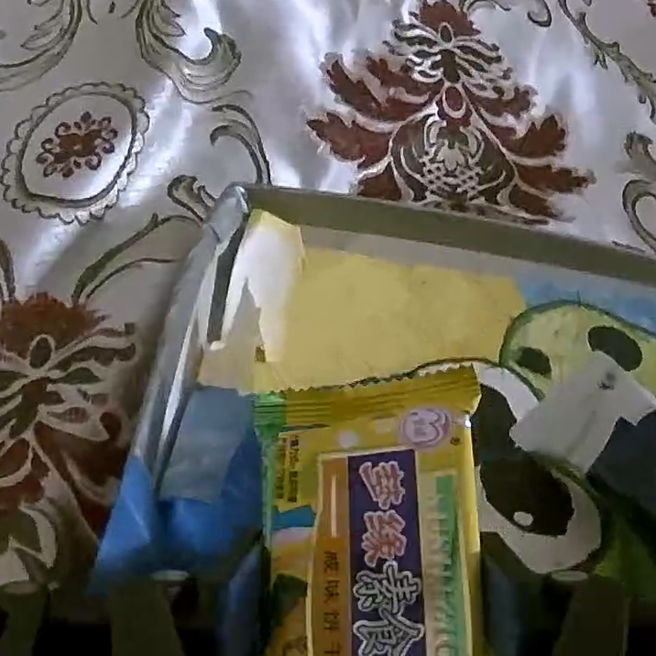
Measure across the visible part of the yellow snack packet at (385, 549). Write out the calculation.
Real span ≈ 4.3 cm
Endpoints: (271, 551), (477, 549)
Span in pixels = √((477 − 271)² + (551 − 549)²) = 206 px
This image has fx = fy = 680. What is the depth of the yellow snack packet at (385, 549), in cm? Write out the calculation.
Depth = focal length × real span / span in pixels = 680 × 4.3 / 206 = 14.2 cm
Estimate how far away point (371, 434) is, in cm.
15.3
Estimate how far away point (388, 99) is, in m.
0.34
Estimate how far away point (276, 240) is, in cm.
24.9
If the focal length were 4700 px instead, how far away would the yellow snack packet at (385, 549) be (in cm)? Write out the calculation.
Depth = focal length × real span / span in pixels = 4700 × 4.3 / 206 = 98.1 cm
